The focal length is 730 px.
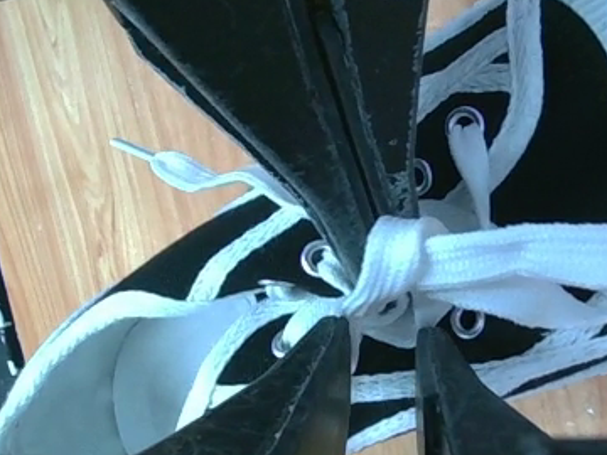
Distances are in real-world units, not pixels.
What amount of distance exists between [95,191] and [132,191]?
23mm

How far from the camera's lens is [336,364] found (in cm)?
13.8

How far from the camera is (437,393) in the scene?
0.334 ft

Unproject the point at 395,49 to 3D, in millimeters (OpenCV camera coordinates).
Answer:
(14, -26, 106)

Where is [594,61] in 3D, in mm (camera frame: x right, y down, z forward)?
(58, -33, 139)

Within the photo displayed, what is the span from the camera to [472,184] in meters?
0.150

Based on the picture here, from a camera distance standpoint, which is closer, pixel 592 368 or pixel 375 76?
pixel 375 76

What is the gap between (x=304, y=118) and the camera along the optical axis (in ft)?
0.359

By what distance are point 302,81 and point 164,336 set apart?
0.140 metres

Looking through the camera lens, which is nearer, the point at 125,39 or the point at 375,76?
the point at 375,76

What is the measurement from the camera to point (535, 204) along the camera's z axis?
14.8 centimetres

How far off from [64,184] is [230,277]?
173 millimetres

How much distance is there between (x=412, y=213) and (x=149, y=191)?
0.177 meters

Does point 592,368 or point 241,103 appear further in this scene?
point 592,368

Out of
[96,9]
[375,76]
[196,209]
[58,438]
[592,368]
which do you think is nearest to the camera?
[375,76]

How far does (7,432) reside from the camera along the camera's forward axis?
20.2cm

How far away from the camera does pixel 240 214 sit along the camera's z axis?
0.182m

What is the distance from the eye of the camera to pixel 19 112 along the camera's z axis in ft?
1.118

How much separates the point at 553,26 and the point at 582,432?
0.110 metres

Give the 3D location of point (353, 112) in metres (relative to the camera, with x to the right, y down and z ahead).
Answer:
(0.008, -0.018, 0.113)

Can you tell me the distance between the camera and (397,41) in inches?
4.15

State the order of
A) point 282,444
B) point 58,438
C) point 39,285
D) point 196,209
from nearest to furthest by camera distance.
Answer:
point 282,444 → point 58,438 → point 196,209 → point 39,285

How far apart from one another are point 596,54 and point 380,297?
6.6 cm
